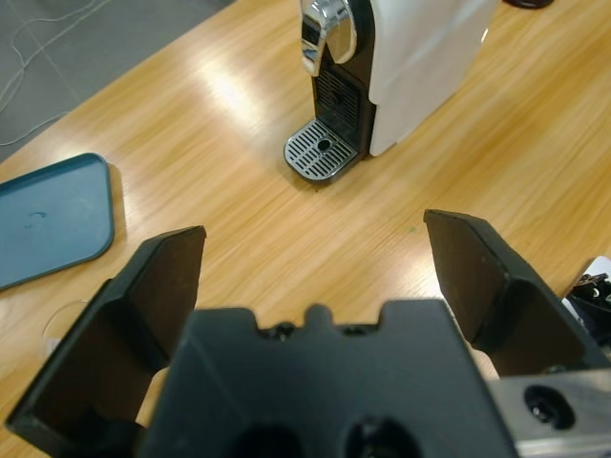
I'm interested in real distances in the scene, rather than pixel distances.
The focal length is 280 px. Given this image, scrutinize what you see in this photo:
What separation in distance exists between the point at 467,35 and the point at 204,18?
1.912m

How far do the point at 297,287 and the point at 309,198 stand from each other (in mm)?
121

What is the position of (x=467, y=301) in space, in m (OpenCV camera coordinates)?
(0.051, 0.018, 0.093)

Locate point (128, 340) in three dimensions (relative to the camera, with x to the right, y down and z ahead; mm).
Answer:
(-51, 26, 79)

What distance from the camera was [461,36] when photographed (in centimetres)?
30.4

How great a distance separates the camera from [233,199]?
1.274 ft

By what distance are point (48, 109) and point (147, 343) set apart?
216.2 cm

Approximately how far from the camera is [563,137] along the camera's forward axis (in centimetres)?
37.9

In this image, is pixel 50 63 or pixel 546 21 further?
pixel 50 63

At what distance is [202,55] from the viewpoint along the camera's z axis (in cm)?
48.0

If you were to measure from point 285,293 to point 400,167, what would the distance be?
0.227m

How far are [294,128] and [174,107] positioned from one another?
0.201m

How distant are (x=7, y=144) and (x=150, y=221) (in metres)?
1.862

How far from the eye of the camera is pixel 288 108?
43.1cm

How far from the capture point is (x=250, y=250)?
14.28 inches

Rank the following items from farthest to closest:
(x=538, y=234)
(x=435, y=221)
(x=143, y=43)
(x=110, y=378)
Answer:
(x=143, y=43), (x=538, y=234), (x=435, y=221), (x=110, y=378)

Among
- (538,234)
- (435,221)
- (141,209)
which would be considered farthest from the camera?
(141,209)

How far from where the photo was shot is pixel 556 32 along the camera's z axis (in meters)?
0.441

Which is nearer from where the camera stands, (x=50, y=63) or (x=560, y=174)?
(x=560, y=174)

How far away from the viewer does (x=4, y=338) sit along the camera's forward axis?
349 mm

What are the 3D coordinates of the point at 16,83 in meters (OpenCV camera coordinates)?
(-1.781, -0.989, 1.618)

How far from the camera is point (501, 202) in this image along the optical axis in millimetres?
357
